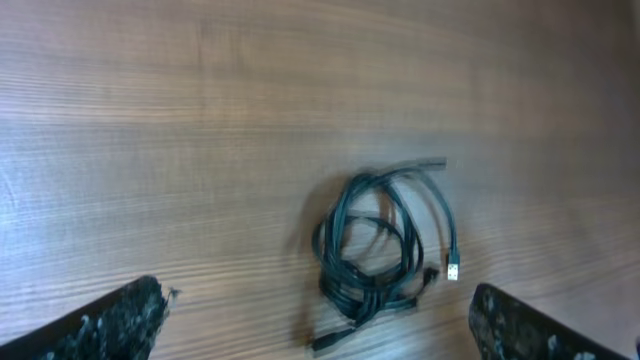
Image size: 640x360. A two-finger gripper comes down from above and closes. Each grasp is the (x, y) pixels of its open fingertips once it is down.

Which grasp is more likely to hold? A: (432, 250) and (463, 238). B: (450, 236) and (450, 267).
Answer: A

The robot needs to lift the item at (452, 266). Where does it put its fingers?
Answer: [[439, 251], [460, 252]]

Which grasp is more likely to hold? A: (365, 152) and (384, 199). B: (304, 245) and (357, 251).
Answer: B

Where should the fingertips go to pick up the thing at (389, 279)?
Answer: [[312, 252], [350, 248]]

